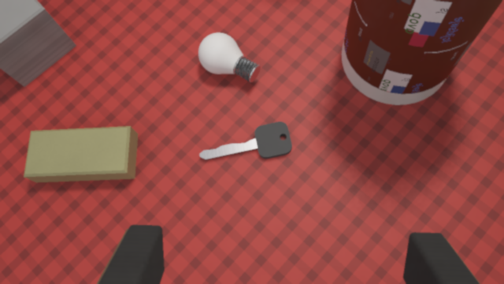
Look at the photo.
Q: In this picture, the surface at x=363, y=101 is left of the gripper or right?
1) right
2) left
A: 1
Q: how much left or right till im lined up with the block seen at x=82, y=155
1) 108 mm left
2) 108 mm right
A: 1
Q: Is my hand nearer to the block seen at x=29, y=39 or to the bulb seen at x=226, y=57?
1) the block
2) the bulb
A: 2
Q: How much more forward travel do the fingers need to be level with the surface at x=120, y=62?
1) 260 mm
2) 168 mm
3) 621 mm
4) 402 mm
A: 2
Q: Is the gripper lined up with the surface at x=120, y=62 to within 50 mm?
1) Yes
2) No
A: 2
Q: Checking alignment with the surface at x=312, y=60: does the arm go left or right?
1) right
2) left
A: 1
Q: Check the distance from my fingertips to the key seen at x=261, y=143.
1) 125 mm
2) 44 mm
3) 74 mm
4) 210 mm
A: 1
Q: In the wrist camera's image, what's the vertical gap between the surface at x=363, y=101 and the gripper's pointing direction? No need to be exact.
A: 14 mm up.
